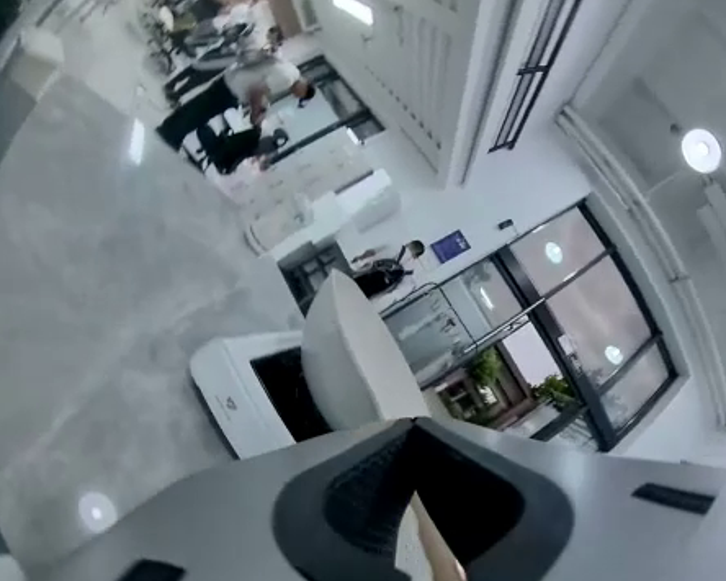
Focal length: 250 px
distance camera to point column 383, row 306: 289 centimetres
closer to viewer the stove near column 231, row 395 vs point column 558, row 216: the stove near column 231, row 395
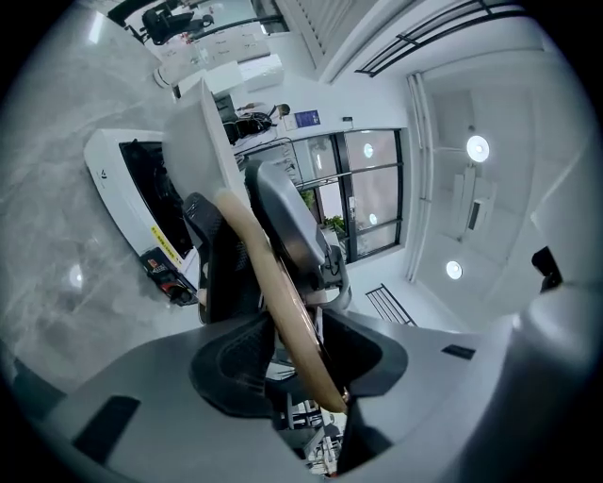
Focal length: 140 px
distance camera to point column 317, row 134: 228 centimetres
closer to viewer point column 331, row 152 vs point column 382, row 175: point column 331, row 152
